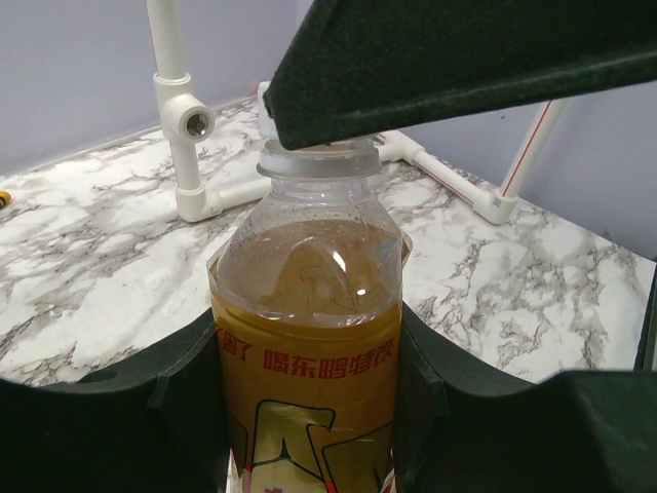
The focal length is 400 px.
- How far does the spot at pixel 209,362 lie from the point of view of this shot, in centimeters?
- Looks like 10.0 centimeters.
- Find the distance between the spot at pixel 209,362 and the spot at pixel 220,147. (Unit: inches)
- It comes to 22.8 inches.
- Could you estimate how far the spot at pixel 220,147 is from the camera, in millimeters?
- The camera is 627 millimeters from the spot at pixel 220,147.
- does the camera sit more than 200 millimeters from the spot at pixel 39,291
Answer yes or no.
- Yes
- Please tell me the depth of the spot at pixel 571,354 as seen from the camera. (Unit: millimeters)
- Depth: 426 millimeters.
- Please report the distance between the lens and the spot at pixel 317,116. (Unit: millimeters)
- Roughly 70 millimeters.
